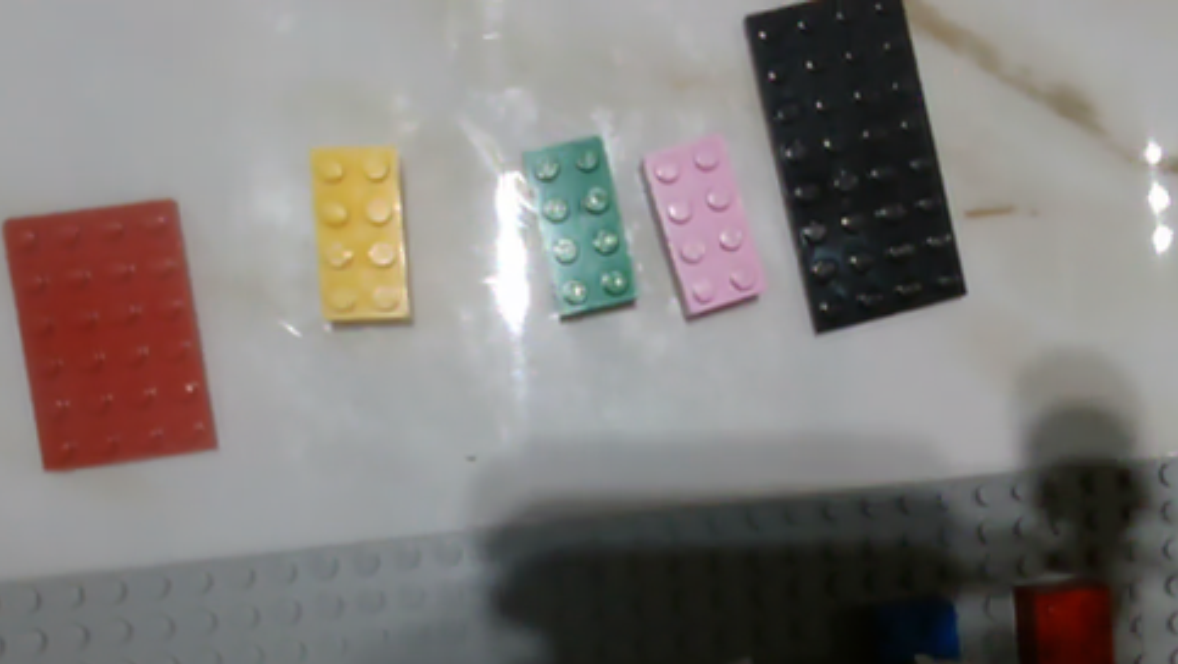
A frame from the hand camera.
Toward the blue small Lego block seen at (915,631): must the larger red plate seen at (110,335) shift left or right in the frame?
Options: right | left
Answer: right
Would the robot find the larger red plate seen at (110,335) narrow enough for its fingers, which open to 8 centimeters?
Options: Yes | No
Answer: Yes
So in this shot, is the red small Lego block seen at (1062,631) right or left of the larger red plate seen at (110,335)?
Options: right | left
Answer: right
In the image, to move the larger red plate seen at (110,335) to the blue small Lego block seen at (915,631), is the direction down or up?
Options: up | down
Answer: down
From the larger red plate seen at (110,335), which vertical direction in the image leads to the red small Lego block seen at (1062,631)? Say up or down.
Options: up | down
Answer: down
